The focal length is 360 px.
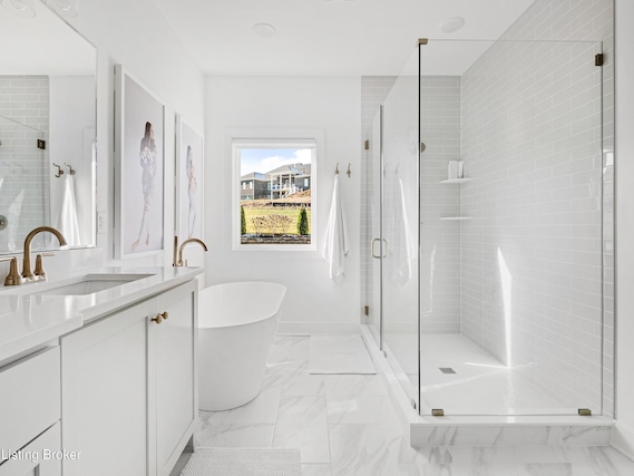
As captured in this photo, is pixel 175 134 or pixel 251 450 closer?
pixel 251 450

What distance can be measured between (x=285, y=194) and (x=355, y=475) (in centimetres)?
267

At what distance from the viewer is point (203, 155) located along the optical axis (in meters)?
3.55

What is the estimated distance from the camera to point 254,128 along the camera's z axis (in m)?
3.60

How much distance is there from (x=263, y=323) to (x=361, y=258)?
1714 mm

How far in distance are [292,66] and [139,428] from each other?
124 inches

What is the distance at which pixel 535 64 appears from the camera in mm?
1954

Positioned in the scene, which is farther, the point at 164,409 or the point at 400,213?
the point at 400,213

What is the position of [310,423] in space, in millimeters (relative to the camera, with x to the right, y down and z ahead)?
(-36, 1018, 2006)

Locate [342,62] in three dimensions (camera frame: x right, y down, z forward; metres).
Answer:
(0.23, -1.59, 3.32)

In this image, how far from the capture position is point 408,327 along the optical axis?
2.20 meters

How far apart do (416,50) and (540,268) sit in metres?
1.33

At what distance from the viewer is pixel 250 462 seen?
5.48ft

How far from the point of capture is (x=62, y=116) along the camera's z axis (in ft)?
4.89

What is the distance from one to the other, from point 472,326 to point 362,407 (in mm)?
803

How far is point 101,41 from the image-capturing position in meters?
1.81

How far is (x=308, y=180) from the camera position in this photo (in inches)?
147

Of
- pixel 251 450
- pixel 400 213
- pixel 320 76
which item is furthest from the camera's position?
pixel 320 76

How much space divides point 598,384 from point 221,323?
2.55m

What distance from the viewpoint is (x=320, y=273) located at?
365cm

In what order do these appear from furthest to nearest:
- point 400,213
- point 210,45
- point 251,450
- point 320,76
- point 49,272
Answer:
point 320,76
point 210,45
point 400,213
point 251,450
point 49,272

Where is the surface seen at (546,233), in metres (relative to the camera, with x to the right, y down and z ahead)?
(1.24, -0.02, 1.98)

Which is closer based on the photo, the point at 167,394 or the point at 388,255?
the point at 167,394
